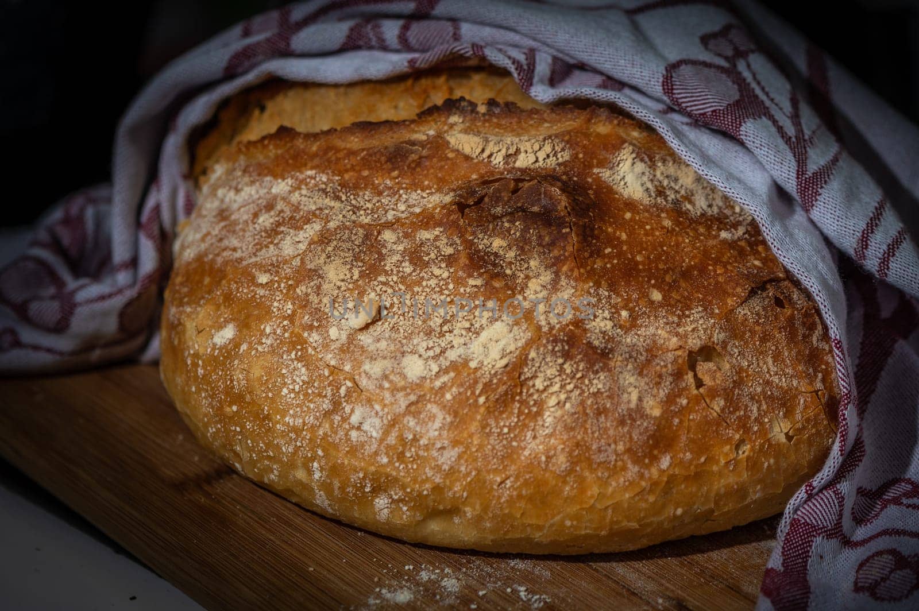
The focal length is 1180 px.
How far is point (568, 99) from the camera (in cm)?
46.1
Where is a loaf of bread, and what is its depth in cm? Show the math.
Pixel: (487, 321)
Endpoints: (179, 238), (831, 417)
Size in the image = √((831 − 179)² + (417 − 238)²) = 676 px
True size ≈ 24.0 cm
Depth = focal length × true size / size in the image = 1180 × 24.0 / 676 = 41.9 cm
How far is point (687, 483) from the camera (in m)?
0.406
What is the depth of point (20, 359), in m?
0.521
